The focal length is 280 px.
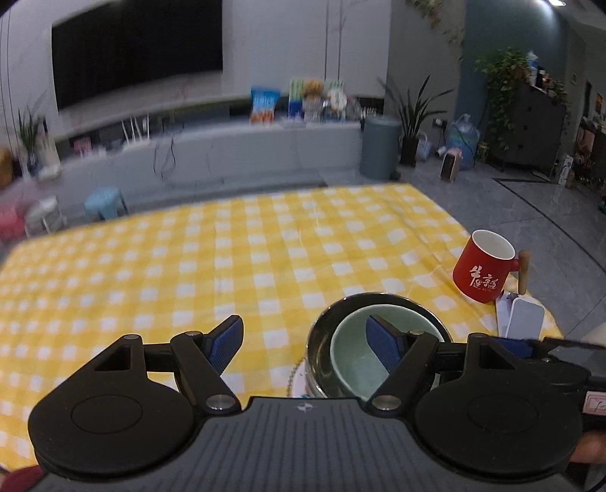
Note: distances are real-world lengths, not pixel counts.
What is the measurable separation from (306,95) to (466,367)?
1945 mm

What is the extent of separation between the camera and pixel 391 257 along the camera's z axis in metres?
0.474

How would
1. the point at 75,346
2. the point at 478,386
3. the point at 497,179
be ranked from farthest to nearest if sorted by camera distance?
the point at 497,179 > the point at 75,346 > the point at 478,386

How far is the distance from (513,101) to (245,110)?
2.311m

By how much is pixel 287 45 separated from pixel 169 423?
1.994 metres

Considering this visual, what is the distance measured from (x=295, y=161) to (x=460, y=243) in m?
1.416

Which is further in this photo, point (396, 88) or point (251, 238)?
point (396, 88)

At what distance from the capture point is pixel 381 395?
0.063m

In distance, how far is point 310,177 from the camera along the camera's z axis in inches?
68.44

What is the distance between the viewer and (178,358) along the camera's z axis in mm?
79

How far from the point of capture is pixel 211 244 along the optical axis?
0.494m

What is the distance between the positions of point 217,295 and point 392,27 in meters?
2.165

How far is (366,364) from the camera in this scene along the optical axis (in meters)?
0.228

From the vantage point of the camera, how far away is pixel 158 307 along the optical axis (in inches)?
14.62

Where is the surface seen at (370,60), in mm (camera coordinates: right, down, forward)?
(474, -1377, 1641)

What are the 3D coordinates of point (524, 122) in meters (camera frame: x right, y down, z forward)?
(2.088, -1.247, 1.854)

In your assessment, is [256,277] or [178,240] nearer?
[256,277]

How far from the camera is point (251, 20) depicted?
130.7 centimetres

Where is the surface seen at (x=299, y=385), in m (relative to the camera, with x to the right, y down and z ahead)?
(-0.006, 0.139, 0.274)

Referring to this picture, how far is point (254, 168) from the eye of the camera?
5.618 feet

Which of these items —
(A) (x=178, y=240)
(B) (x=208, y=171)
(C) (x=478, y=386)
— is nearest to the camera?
(C) (x=478, y=386)

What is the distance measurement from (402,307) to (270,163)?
1637mm

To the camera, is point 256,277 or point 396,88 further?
point 396,88
